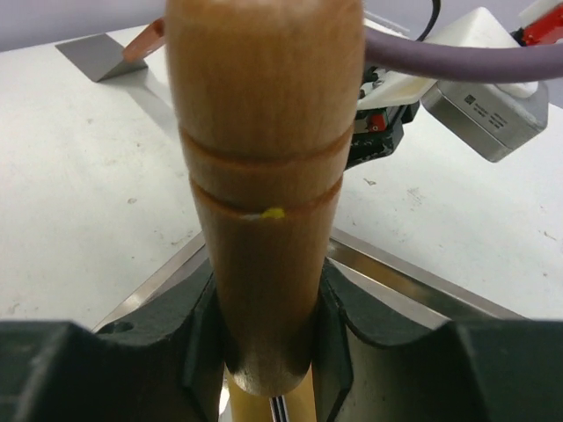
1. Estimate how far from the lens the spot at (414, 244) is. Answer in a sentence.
That's 28.3 centimetres.
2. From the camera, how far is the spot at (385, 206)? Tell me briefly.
Roughly 31.2 centimetres from the viewpoint.
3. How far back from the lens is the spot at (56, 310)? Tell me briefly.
Maybe 23.4 centimetres.
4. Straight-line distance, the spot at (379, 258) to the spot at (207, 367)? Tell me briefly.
About 19.7 centimetres, straight-line.
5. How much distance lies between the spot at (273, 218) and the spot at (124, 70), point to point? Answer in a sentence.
I get 46.7 centimetres.
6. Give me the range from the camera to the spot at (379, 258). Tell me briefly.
Looks like 27.0 centimetres.
